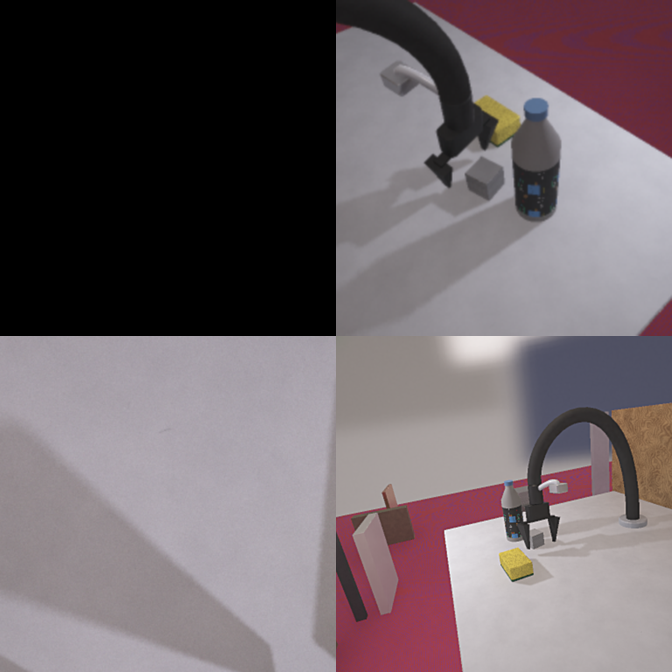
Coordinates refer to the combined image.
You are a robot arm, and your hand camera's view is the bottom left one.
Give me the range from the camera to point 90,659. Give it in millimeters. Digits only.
183
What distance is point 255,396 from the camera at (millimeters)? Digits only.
203
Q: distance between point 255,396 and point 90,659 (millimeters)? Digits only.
123
